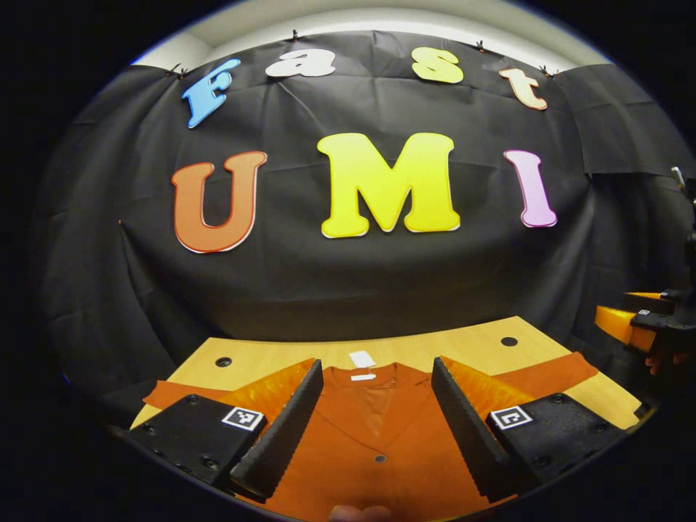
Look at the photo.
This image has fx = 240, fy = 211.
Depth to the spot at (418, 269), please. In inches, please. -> Depth: 22.4 in.
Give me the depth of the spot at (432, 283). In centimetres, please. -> I'd say 58.7 cm.
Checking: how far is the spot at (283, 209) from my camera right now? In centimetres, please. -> It's roughly 54.9 cm from the lens.
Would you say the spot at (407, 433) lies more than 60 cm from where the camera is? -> no
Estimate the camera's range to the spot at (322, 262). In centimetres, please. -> Roughly 56.7 cm.
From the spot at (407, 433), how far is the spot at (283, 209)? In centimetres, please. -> 59.6 cm or so.
